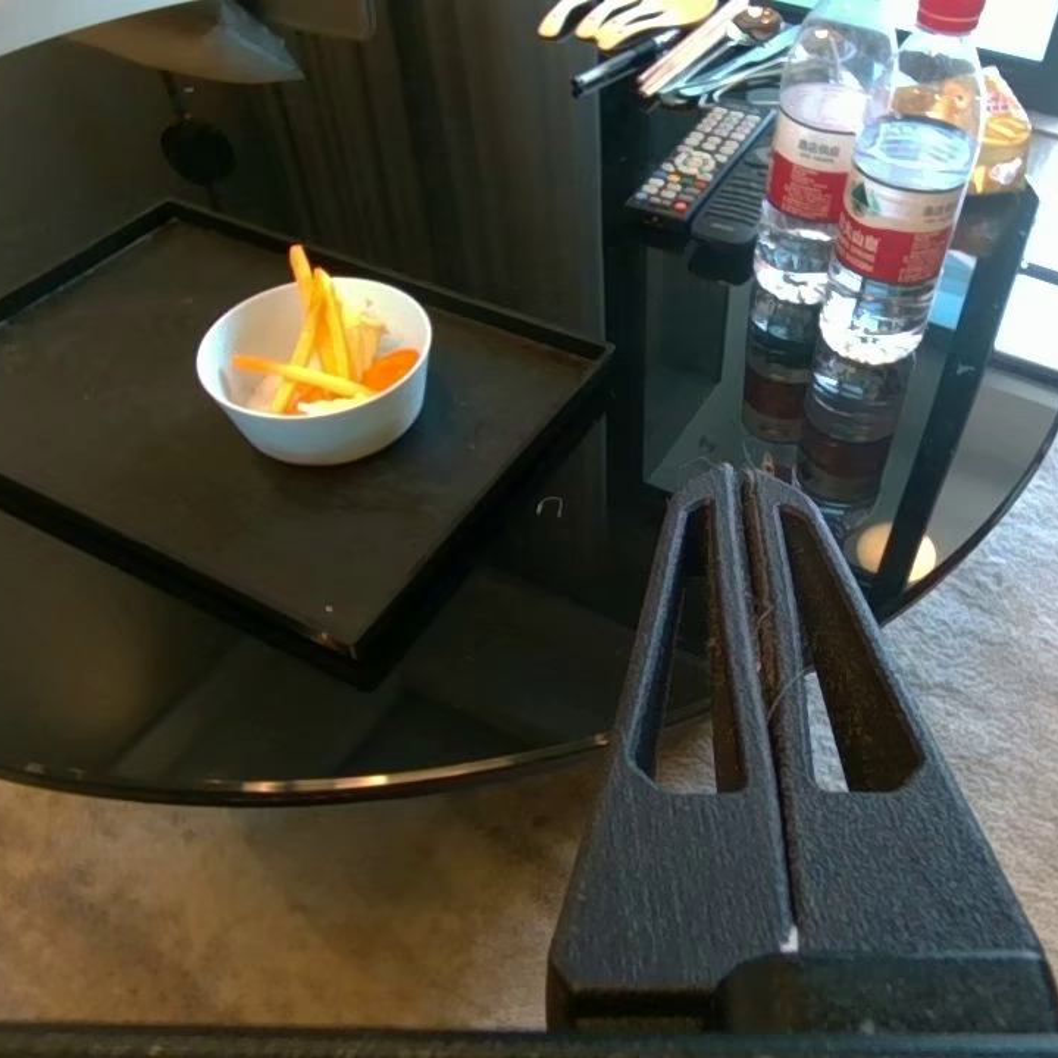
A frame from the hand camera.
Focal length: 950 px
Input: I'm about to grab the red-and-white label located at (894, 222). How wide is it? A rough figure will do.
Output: 61 mm
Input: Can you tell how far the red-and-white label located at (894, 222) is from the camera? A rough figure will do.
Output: 508 mm
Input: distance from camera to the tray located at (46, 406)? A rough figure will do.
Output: 527 mm
